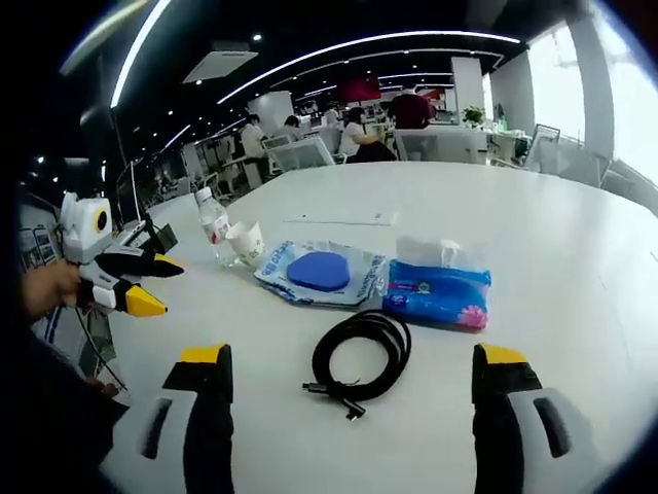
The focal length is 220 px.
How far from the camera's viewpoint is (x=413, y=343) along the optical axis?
9.47 inches

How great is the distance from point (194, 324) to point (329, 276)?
0.275 meters

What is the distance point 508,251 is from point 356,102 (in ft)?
11.244

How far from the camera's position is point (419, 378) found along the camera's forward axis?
0.662ft

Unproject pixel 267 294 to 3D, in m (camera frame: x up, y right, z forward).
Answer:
(-0.075, -0.138, 0.360)

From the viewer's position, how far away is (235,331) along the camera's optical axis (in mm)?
297

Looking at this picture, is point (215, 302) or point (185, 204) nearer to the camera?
point (215, 302)

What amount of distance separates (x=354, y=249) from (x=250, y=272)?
22.3 cm

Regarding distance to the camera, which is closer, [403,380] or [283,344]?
[403,380]

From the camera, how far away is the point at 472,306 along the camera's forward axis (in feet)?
0.766

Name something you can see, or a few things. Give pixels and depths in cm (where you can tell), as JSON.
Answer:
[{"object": "wipes packet", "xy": [319, 272], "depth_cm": 36.4}, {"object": "blue tissue pack", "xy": [438, 288], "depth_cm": 26.0}, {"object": "coiled black cable", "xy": [362, 354]}, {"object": "white tabletop", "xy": [576, 247]}]

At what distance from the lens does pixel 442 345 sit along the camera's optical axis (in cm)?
22.9

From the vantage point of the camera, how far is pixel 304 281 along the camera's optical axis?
35.2 cm

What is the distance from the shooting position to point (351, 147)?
2.517 metres

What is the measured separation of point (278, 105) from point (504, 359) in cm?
523.7

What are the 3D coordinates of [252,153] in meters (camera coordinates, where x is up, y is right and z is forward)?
(1.681, -1.615, 3.221)

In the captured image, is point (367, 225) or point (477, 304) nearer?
point (477, 304)

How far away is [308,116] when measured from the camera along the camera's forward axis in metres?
3.245
